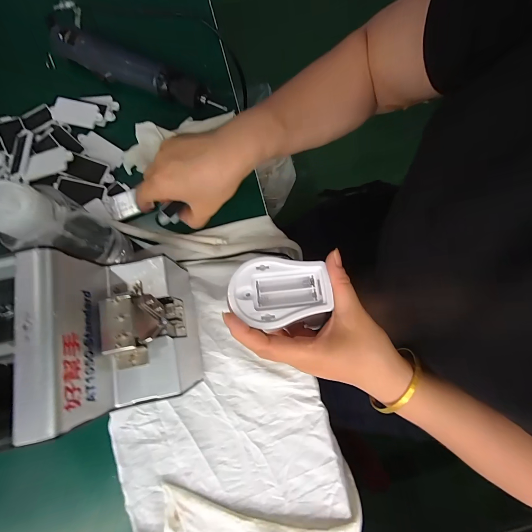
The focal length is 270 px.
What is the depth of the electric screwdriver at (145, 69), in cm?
37.0
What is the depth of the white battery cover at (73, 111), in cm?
37.5
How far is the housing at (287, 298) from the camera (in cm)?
24.4
